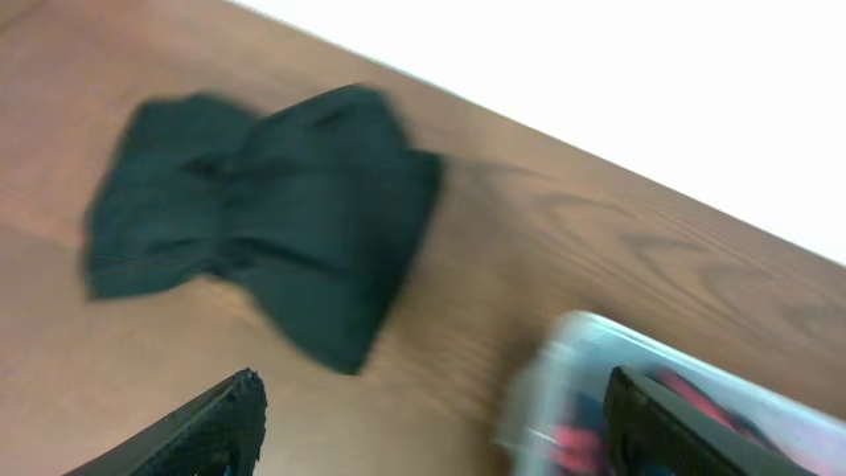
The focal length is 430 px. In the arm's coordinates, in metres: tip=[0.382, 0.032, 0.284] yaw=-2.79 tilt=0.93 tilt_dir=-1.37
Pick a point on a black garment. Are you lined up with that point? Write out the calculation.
Black garment: pixel (280, 202)
Going straight down, the gripper lands at: (350, 432)
Gap right in the picture ≈ -0.079 m
Gap up in the picture ≈ 0.180 m
Picture right, in the arm's axes = (cos(yaw), sin(yaw)) = (cos(-2.79), sin(-2.79)) = (-0.939, -0.344)
Picture up, in the arm's axes = (-sin(yaw), cos(yaw)) = (0.344, -0.939)
Move = gap right × picture right + gap up × picture up = -0.079 × (-0.939, -0.344) + 0.180 × (0.344, -0.939) = (0.136, -0.142) m
Goal = tip + move = (0.382, 0.032) + (0.136, -0.142) = (0.518, -0.110) m
Length of the move = √(0.136² + (-0.142)²) = 0.197 m
Lined up (within 0.02 m)? 0.197 ≥ 0.02, so no
